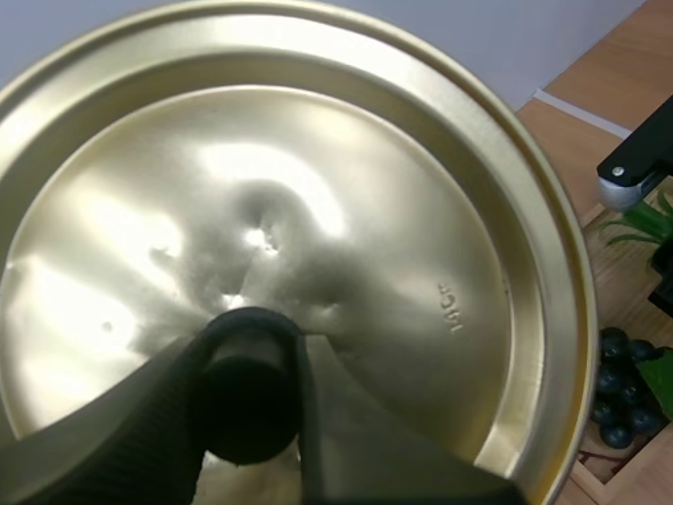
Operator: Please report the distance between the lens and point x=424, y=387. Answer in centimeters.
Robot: About 16.4 centimeters.
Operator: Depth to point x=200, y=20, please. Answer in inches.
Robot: About 6.0 inches.
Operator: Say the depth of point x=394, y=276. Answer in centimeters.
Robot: About 16.3 centimeters.
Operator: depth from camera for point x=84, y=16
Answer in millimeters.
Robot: About 267 millimeters.
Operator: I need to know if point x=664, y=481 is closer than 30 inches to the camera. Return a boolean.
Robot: True
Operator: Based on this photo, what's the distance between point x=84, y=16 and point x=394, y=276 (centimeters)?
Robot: About 22.9 centimeters.
